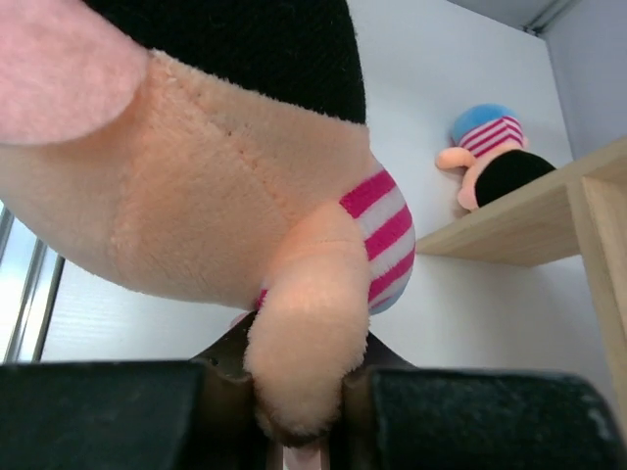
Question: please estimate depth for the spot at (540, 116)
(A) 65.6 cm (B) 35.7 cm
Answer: (A) 65.6 cm

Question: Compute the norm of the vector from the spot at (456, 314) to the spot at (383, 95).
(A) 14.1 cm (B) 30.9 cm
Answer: (B) 30.9 cm

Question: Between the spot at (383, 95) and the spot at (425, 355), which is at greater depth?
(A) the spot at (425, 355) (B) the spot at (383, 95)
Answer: (B) the spot at (383, 95)

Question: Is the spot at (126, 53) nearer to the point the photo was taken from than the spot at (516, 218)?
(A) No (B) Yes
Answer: (B) Yes

